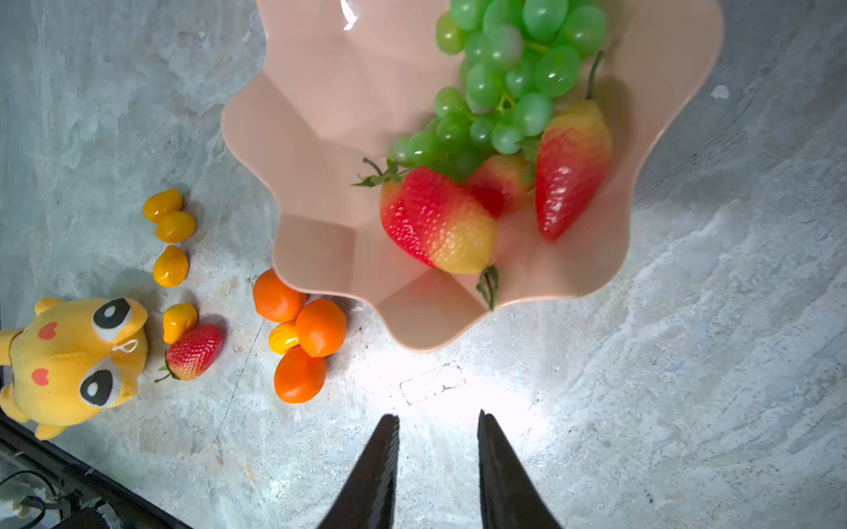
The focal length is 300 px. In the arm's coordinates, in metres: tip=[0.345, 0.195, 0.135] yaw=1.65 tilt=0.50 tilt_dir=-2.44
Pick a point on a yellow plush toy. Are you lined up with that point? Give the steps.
Yellow plush toy: pixel (86, 386)
Going straight down, the gripper lands at: (486, 322)
Gap right in the image ≈ -0.351 m
Gap up in the image ≈ -0.066 m
Image right, in the arm's axes = (cos(yaw), sin(yaw)) = (cos(1.65), sin(1.65)) = (-0.079, 0.997)
Image up, in the arm's axes = (-sin(yaw), cos(yaw)) = (-0.997, -0.079)
Move = gap right × image right + gap up × image up = -0.351 × (-0.079, 0.997) + (-0.066) × (-0.997, -0.079) = (0.094, -0.345) m
New position = tip + move = (0.345, 0.195) + (0.094, -0.345) = (0.439, -0.150) m
Length of the move = √(0.094² + (-0.345)²) = 0.358 m
Lined up (within 0.02 m)? 0.358 ≥ 0.02, so no
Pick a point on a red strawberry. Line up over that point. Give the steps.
Red strawberry: pixel (495, 184)
Going straight down, the gripper lands at: (486, 322)
Gap right in the image ≈ 0.012 m
Gap up in the image ≈ 0.083 m
Image right, in the arm's axes = (cos(yaw), sin(yaw)) = (cos(1.65), sin(1.65)) = (-0.079, 0.997)
Image up, in the arm's axes = (-sin(yaw), cos(yaw)) = (-0.997, -0.079)
Move = gap right × image right + gap up × image up = 0.012 × (-0.079, 0.997) + 0.083 × (-0.997, -0.079) = (-0.084, 0.005) m
New position = tip + move = (0.345, 0.195) + (-0.084, 0.005) = (0.261, 0.200) m
Length of the move = √((-0.084)² + 0.005²) = 0.084 m
Lined up before the move (within 0.02 m)? 0.084 ≥ 0.02, so no
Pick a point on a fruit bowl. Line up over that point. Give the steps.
Fruit bowl: pixel (348, 83)
Going straight down, the gripper lands at: (486, 322)
Gap right in the image ≈ -0.096 m
Gap up in the image ≈ 0.161 m
Image right, in the arm's axes = (cos(yaw), sin(yaw)) = (cos(1.65), sin(1.65)) = (-0.079, 0.997)
Image up, in the arm's axes = (-sin(yaw), cos(yaw)) = (-0.997, -0.079)
Move = gap right × image right + gap up × image up = -0.096 × (-0.079, 0.997) + 0.161 × (-0.997, -0.079) = (-0.153, -0.108) m
New position = tip + move = (0.345, 0.195) + (-0.153, -0.108) = (0.192, 0.087) m
Length of the move = √((-0.153)² + (-0.108)²) = 0.187 m
Lined up before the move (within 0.02 m)? 0.187 ≥ 0.02, so no
